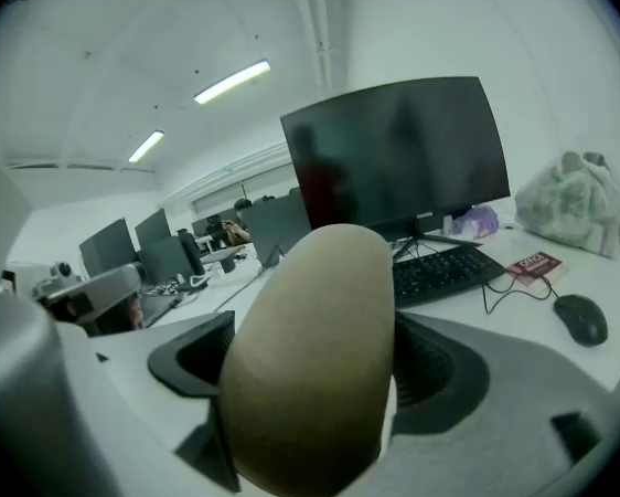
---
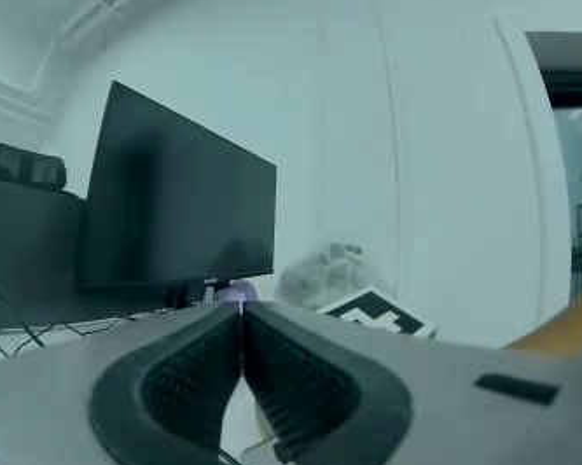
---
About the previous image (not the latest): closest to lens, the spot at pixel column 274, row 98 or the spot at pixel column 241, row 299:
the spot at pixel column 241, row 299
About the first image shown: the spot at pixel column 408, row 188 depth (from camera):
0.4 m
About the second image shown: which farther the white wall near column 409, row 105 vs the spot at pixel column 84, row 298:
the white wall near column 409, row 105
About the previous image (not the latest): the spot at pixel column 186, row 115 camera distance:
2.2 m
